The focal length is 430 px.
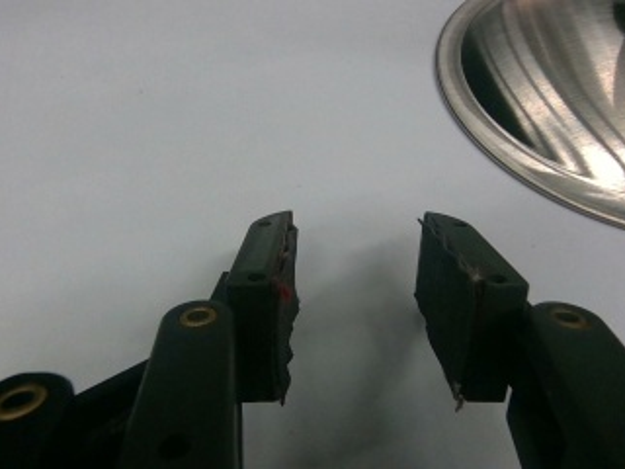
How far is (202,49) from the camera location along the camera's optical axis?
18.0 cm

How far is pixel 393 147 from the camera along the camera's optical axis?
0.14 m

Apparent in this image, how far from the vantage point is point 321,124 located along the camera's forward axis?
15.1 cm

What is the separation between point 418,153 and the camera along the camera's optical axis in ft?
0.46

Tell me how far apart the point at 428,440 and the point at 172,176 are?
0.11 metres

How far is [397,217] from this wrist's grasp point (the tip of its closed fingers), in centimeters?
2.3

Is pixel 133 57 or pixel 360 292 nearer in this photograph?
pixel 360 292

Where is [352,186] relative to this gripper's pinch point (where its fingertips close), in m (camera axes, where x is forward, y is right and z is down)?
(0.024, 0.001, -0.017)

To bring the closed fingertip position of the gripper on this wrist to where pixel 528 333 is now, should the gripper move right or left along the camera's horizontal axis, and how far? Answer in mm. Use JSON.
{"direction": "right", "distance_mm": 21}

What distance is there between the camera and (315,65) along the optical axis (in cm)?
16.9

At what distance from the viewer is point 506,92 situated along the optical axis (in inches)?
5.81

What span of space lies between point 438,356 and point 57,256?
11.2 centimetres

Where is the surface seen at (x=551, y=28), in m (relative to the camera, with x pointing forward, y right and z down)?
(0.163, 0.093, -0.080)

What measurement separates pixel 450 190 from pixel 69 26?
0.610ft

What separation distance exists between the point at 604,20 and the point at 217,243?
169mm

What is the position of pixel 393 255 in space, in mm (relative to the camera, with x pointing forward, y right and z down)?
(121, 23, 6)

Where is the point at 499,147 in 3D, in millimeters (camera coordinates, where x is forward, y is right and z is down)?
(135, 60, -28)

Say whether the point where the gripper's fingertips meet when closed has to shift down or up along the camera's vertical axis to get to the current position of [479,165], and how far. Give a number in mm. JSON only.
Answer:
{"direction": "up", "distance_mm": 25}

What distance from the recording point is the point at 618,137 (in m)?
0.13

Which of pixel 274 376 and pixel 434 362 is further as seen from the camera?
pixel 434 362

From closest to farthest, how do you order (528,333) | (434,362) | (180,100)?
(528,333)
(434,362)
(180,100)

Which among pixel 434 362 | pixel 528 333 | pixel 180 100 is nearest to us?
pixel 528 333

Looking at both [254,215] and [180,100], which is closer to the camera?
[254,215]

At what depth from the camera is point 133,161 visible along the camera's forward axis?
147mm

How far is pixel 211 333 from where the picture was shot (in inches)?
2.40

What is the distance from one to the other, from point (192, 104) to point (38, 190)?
0.06m
